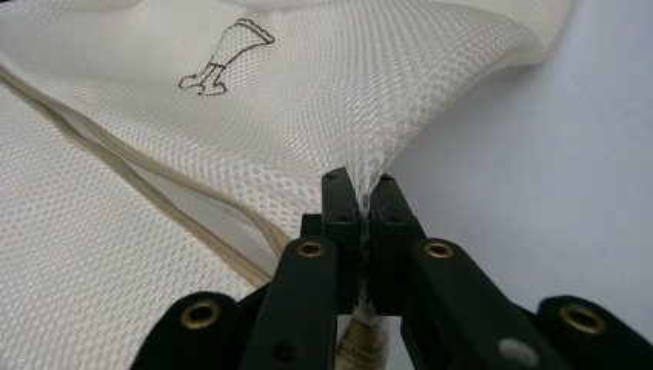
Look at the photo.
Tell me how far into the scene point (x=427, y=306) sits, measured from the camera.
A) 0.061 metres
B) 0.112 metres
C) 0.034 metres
A
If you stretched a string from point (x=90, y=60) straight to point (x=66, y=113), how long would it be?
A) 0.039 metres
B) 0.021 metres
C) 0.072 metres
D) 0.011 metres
C
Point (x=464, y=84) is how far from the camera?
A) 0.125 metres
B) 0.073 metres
A
